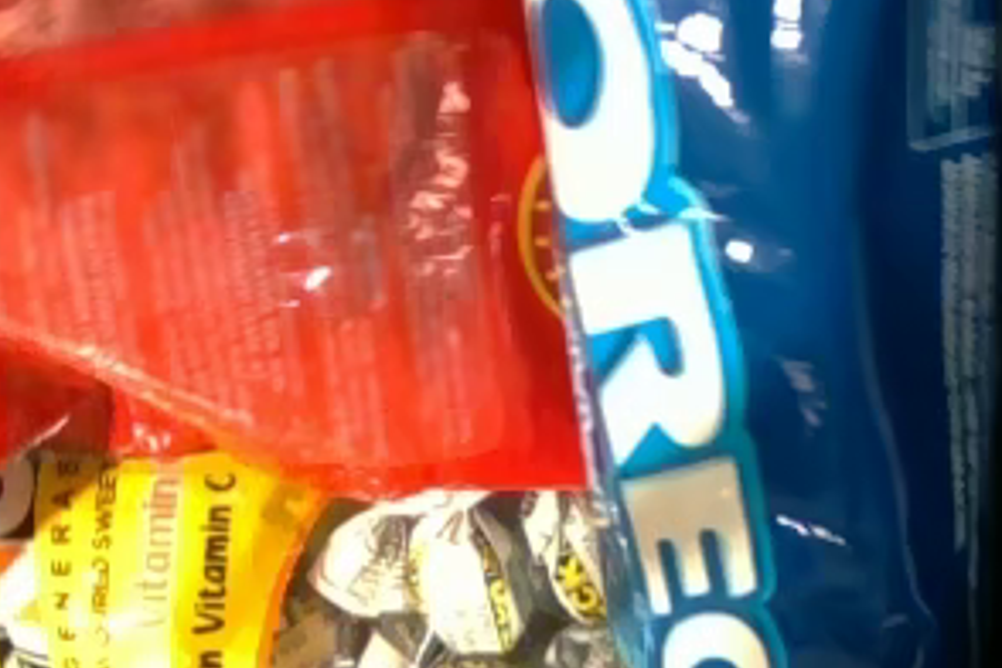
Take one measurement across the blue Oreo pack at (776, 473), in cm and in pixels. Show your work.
True size: about 3.7 cm
Edges: (599, 477), (987, 469)
Size in pixels = sqrt((987 - 599)^2 + (477 - 469)^2) = 388 px
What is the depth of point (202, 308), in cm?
12.1
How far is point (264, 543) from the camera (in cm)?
16.1
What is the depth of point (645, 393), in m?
0.11
